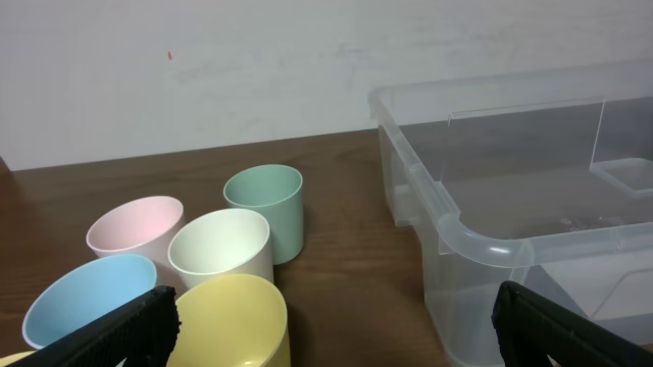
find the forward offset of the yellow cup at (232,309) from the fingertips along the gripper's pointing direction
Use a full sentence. To be level with the yellow cup at (232,309), the gripper must still advance 0.095 meters.
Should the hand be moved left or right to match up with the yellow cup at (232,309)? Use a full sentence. In the photo, the yellow cup at (232,309) is found to the left of the gripper.
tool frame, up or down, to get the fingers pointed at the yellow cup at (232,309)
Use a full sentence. In the end effector's frame, the vertical direction toward the yellow cup at (232,309) is down.
